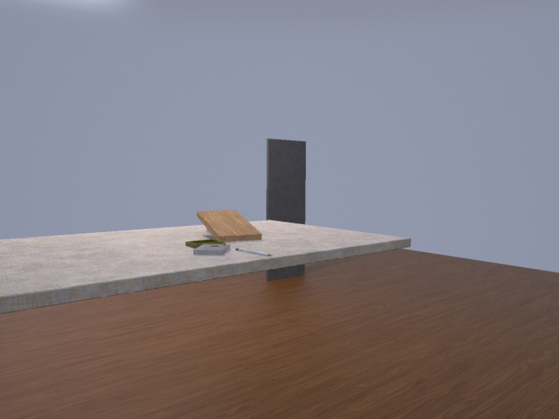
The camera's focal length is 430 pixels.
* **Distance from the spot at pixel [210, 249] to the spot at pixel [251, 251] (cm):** 10.9 centimeters
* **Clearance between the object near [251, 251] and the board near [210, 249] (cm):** 2.0 centimeters
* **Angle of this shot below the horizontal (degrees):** 4 deg
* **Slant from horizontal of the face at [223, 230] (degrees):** 14 deg
